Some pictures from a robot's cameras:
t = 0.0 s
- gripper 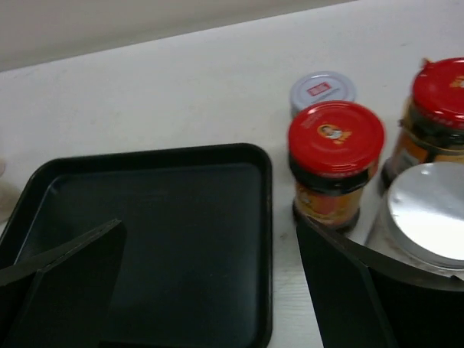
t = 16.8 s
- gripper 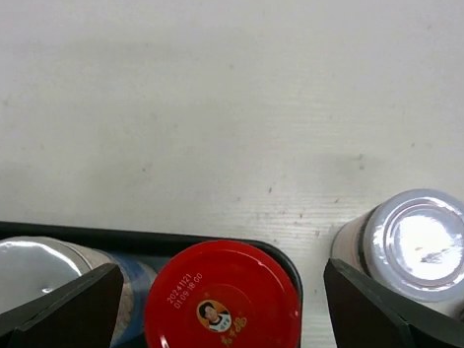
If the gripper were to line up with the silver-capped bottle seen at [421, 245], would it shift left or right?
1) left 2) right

2

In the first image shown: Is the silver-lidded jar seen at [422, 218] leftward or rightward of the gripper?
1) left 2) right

2

